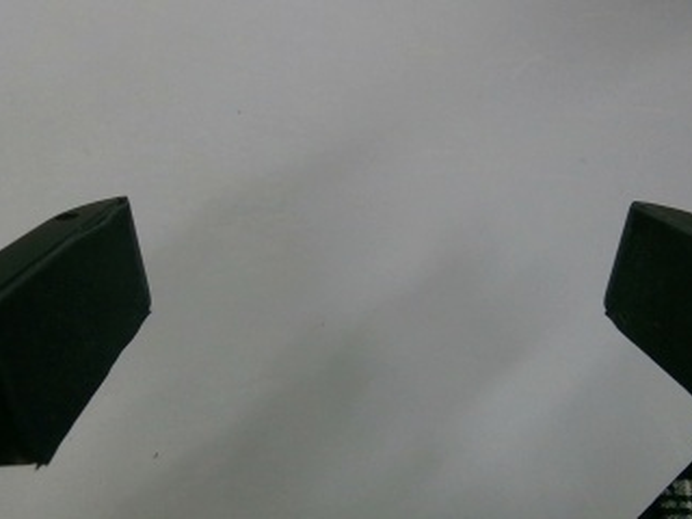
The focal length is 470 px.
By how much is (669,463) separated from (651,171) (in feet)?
0.362

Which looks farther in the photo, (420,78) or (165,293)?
(420,78)

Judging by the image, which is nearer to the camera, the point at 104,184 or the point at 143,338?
the point at 143,338

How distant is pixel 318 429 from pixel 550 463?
0.231 feet

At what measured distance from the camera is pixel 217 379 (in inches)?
6.00

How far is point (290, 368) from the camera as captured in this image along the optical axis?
0.503 feet

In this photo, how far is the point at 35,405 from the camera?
0.064 m

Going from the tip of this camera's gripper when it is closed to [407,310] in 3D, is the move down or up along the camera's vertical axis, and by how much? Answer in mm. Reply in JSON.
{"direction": "down", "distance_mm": 22}

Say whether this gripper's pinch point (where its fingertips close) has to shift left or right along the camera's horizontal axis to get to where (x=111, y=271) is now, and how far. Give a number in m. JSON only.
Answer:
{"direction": "left", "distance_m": 0.046}

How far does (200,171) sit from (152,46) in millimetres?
80

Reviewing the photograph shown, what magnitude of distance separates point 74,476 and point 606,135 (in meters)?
0.230

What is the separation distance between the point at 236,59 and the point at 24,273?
181mm

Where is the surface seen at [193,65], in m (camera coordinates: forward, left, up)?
(0.216, 0.070, 0.089)

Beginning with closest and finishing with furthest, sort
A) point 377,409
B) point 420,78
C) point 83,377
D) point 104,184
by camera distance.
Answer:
point 83,377, point 377,409, point 104,184, point 420,78

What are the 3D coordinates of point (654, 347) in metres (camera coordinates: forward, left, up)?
(0.072, -0.048, -0.014)

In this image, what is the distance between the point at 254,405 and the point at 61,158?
13.2cm

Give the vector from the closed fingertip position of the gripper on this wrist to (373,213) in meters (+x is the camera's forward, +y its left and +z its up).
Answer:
(0.072, -0.005, 0.013)

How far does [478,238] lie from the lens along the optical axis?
173 mm

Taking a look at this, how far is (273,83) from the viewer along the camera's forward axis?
21.0 centimetres

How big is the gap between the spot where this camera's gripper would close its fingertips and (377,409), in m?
0.065

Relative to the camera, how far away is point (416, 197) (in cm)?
18.2

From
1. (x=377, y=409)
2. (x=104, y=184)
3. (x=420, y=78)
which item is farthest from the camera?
(x=420, y=78)

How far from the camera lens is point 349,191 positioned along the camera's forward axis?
0.184 m

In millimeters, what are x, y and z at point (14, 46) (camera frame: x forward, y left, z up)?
(223, 158, 101)

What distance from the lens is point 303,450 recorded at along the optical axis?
142mm

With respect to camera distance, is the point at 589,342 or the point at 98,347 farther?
the point at 589,342

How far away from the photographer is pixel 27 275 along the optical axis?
0.063 meters
